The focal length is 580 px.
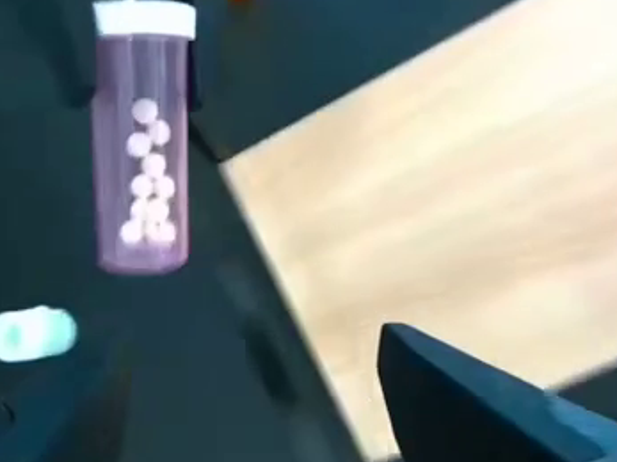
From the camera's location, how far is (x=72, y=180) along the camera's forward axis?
0.41 meters

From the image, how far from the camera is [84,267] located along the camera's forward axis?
398mm

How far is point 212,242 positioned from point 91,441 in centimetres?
31.8

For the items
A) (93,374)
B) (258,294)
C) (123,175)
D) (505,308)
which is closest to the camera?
(93,374)

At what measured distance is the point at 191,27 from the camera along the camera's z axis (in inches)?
5.25

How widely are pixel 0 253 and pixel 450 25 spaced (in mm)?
348

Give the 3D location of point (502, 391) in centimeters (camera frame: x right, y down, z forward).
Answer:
(2.5, 2.1, 8.1)

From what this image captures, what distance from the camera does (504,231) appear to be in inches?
13.31

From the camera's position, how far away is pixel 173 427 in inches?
14.98

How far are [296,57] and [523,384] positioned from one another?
1.151 feet

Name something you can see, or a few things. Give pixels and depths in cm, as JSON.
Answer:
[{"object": "pink bottle", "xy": [143, 137], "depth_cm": 13.2}]

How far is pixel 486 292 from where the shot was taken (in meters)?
0.34

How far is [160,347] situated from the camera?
38.7 cm

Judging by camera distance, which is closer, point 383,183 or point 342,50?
point 383,183

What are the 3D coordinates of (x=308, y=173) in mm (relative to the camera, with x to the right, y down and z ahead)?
(-1, -34, 352)

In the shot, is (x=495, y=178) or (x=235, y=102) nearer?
(x=495, y=178)

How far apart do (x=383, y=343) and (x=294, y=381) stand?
0.28m

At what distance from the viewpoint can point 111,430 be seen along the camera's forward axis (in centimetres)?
8.7
